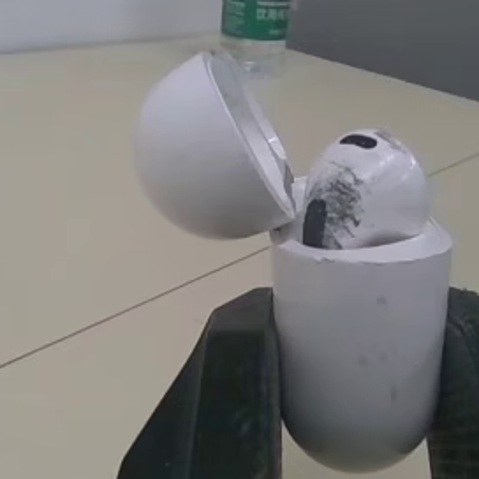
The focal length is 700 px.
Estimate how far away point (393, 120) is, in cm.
61.8
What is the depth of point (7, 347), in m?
0.25
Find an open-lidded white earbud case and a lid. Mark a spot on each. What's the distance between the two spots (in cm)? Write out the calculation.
Open-lidded white earbud case: at (360, 252), depth: about 7.2 cm
Lid: at (212, 164), depth: about 7.2 cm
Gap in the image plane: about 1.8 cm
Depth gap = 7.2 - 7.2 = 0.0 cm
Total distance = sqrt(gap in the image plane^2 + depth gap^2) = sqrt(1.8^2 + 0.0^2) = 1.8 cm
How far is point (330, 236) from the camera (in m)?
0.07
